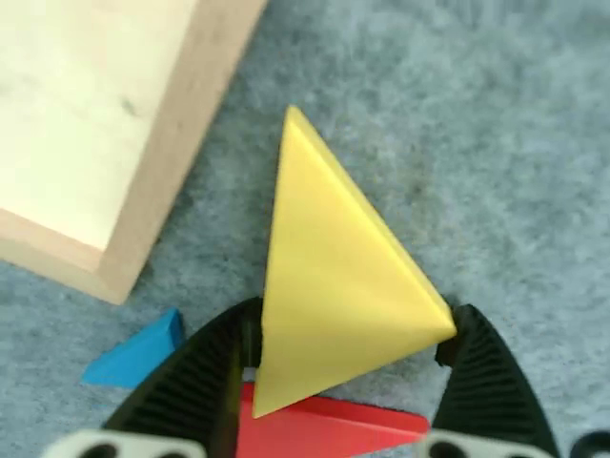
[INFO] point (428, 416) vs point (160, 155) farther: point (428, 416)
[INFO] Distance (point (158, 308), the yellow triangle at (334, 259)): 6 centimeters
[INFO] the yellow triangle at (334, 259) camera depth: 10 centimeters
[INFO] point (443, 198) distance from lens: 10 centimeters
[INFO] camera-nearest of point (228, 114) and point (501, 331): point (228, 114)
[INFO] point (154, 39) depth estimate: 8 centimeters
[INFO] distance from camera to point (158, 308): 13 centimeters
